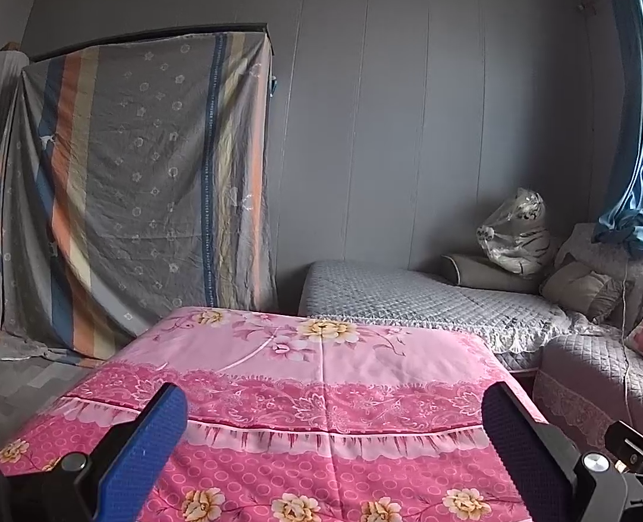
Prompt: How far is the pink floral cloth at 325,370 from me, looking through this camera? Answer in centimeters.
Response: Roughly 59.1 centimeters from the viewpoint.

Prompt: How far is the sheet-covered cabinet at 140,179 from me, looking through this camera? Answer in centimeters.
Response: Roughly 151.8 centimeters from the viewpoint.

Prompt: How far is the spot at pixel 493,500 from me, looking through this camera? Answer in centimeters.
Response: Roughly 28.8 centimeters from the viewpoint.

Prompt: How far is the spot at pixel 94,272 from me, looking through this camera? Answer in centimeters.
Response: Roughly 155.8 centimeters from the viewpoint.

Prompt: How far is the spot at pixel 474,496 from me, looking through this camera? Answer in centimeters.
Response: Roughly 29.9 centimeters from the viewpoint.

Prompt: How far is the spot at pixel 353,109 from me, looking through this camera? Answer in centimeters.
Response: Roughly 201.1 centimeters from the viewpoint.

